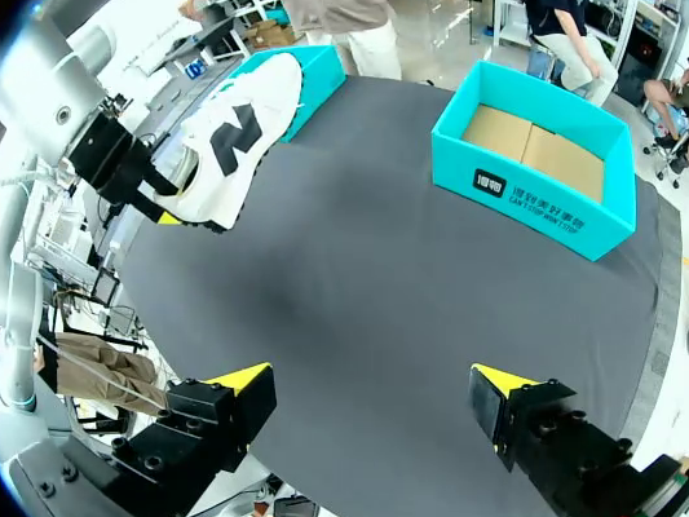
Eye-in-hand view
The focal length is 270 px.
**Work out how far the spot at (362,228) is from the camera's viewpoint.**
roughly 51.5 cm

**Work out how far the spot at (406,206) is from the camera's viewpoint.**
roughly 50.4 cm

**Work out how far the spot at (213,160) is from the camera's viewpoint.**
roughly 30.3 cm

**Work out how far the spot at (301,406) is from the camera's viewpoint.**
roughly 43.3 cm

